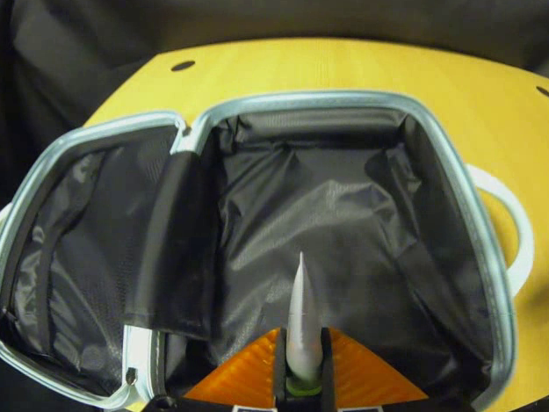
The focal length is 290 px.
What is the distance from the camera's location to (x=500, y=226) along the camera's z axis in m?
0.23

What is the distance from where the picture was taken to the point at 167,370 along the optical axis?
13.3 centimetres

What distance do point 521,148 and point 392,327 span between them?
0.36 metres

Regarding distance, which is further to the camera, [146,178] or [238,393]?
[146,178]

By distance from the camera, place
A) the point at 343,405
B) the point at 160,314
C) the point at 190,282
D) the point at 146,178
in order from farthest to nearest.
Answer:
the point at 146,178 → the point at 190,282 → the point at 160,314 → the point at 343,405

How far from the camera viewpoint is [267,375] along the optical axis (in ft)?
0.29

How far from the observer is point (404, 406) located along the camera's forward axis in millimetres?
56

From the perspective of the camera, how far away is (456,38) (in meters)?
0.43

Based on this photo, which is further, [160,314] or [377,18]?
[377,18]

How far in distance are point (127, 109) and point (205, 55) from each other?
0.750ft

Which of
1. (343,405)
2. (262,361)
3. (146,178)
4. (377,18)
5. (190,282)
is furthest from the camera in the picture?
(377,18)

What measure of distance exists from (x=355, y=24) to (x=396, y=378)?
677 millimetres

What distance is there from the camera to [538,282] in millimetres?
179

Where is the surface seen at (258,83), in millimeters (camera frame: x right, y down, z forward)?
(-31, -228, 420)

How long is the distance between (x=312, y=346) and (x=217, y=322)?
11.7 cm

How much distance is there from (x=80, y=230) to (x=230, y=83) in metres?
0.34

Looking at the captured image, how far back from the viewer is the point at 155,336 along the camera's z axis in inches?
5.45

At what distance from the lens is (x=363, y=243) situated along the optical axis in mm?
217

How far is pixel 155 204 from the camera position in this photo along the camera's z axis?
0.650 feet

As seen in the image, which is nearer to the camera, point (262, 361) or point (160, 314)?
point (262, 361)

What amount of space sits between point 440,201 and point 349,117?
0.13m

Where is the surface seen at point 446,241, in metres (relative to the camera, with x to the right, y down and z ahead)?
(0.127, 0.029, 0.178)

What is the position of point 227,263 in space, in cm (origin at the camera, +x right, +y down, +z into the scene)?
(-4.0, 5.3, 22.5)
